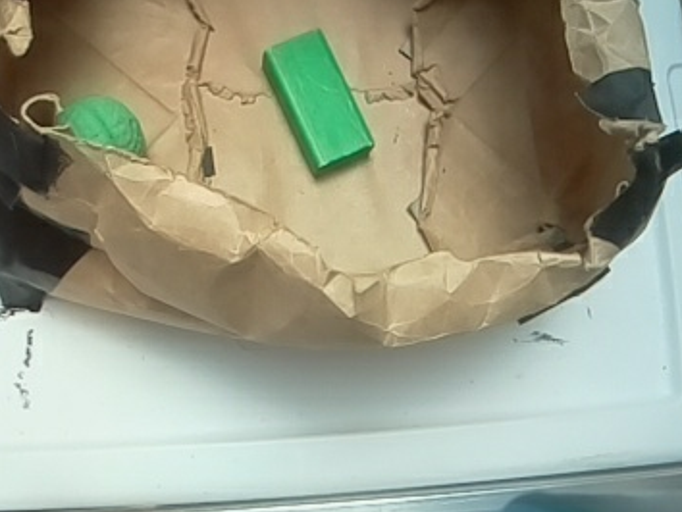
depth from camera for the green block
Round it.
0.30 m, roughly.
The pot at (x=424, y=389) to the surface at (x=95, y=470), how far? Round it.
I'd need a view that shows the pot, and this one doesn't.
